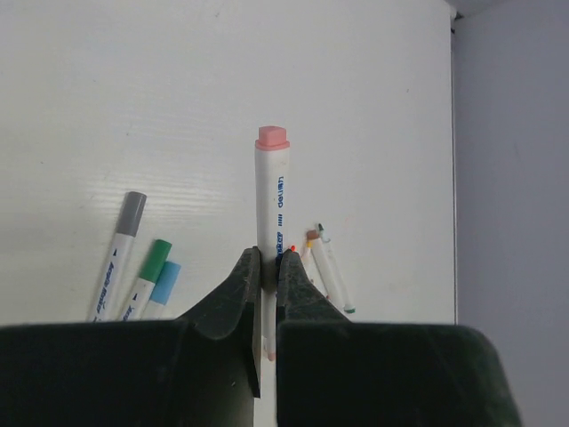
Query: Is the point at (420,158) at less than 40 centimetres from the camera?
Result: no
Query: Is the point at (293,132) at less than 80 centimetres from the camera?
Result: yes
Query: Is the point at (87,128) at less than 9.3 centimetres from the camera?
Result: no
Query: Is the point at (103,278) at less than 50 centimetres from the camera?
Result: yes
Query: Is the point at (290,27) at less than 80 centimetres from the camera?
Result: yes
Query: Is the point at (299,293) at less than 20 centimetres from the camera?
Result: yes
